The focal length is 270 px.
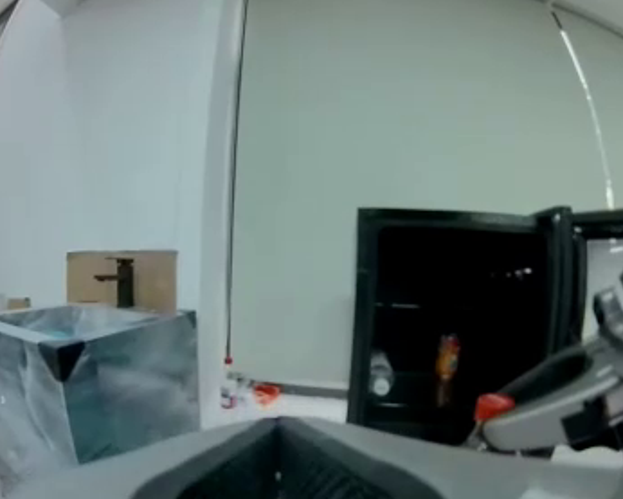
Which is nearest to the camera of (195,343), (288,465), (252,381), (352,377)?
(288,465)

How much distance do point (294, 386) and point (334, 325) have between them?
317 millimetres

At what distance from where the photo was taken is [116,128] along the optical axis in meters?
0.976

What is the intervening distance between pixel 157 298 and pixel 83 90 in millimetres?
1185

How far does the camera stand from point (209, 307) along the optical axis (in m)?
0.951

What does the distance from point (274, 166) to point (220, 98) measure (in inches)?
14.65

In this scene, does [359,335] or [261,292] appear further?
[261,292]

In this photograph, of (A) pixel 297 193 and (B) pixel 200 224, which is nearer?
(B) pixel 200 224

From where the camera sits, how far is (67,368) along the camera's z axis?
0.347 metres

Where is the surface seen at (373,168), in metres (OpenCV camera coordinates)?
(0.249, -0.323, 1.085)

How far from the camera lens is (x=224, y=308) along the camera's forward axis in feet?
3.532

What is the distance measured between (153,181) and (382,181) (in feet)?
2.922

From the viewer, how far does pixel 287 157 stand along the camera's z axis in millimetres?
1124

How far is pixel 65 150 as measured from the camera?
3.283ft

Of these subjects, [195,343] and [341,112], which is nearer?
[195,343]

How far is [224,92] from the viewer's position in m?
1.069

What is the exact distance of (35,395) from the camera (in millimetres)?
316

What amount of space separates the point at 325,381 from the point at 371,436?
1.082m

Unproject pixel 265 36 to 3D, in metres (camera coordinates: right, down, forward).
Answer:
(-0.191, -1.065, 1.184)

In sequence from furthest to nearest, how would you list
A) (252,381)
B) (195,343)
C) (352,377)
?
(252,381), (195,343), (352,377)

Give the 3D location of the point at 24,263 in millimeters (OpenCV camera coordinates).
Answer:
(-1519, 27, 980)

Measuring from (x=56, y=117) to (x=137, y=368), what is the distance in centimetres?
145.8

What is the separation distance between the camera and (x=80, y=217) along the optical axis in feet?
3.142
